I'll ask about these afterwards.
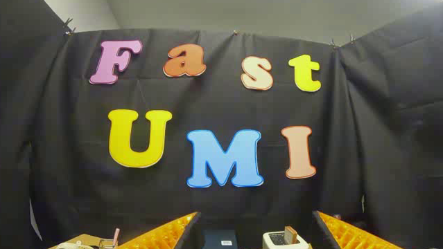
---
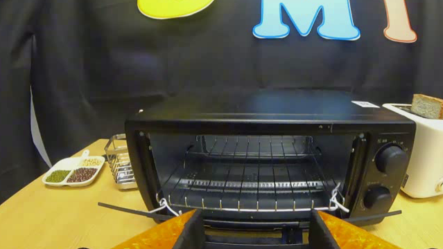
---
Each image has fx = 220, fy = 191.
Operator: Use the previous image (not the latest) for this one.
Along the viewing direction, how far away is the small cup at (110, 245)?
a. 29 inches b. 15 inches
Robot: a
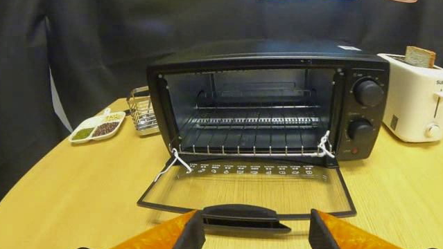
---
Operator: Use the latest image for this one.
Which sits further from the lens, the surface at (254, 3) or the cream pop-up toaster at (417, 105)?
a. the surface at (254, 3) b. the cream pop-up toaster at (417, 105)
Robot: a
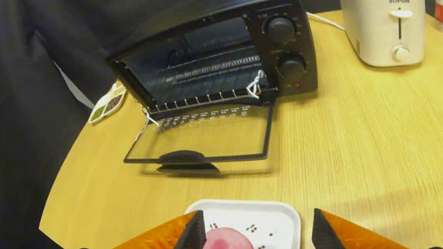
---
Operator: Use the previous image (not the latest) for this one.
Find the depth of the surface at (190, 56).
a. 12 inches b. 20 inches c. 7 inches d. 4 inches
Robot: a
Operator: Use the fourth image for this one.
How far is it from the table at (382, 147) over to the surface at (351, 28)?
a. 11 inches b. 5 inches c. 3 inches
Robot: a
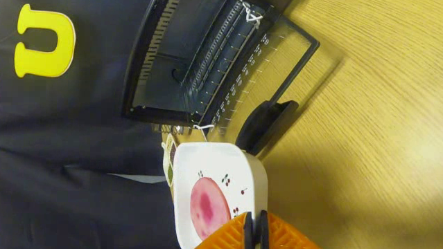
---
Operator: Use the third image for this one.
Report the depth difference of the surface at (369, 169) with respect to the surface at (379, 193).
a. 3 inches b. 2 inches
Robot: b
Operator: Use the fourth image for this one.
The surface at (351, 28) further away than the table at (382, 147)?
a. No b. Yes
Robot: b
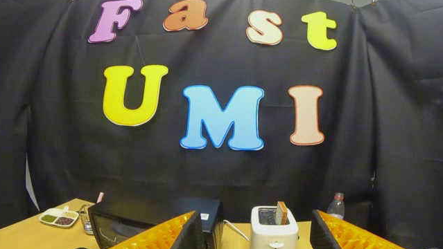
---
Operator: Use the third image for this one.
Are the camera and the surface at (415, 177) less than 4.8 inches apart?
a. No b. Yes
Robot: a
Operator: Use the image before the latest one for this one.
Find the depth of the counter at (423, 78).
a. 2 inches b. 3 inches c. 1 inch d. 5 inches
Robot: d
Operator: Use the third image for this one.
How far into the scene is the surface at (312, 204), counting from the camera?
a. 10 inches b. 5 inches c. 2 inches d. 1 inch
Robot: a
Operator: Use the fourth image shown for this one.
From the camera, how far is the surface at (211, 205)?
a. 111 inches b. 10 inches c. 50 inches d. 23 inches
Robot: b
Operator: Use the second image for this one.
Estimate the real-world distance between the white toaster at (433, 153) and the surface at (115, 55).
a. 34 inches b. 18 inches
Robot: a
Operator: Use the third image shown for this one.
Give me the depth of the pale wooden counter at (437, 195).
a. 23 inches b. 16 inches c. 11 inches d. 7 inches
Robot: d
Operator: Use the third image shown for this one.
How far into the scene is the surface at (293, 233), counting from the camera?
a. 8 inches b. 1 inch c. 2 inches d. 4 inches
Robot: a
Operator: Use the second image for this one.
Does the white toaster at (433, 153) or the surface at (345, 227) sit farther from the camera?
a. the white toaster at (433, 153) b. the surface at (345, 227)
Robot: a
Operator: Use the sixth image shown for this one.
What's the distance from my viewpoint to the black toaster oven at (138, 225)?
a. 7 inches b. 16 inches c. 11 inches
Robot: b
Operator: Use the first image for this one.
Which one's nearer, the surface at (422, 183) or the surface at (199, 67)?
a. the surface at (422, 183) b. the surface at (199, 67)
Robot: a
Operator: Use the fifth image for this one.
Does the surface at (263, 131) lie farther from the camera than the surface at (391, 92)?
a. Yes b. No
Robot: a
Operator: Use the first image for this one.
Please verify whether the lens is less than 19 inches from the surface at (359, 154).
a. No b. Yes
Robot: a
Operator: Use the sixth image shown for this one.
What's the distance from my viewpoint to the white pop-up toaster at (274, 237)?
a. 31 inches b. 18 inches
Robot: b
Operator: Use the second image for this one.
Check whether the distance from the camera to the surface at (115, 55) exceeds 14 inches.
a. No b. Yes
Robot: b
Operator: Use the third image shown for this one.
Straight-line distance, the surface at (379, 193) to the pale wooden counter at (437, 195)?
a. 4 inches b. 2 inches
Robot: a
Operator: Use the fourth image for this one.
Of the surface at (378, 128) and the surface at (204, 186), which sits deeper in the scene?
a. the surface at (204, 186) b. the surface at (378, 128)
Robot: a
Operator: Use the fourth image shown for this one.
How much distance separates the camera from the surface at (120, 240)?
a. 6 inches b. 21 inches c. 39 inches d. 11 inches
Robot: d
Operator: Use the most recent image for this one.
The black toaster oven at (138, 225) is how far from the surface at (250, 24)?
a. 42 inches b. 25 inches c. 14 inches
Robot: a
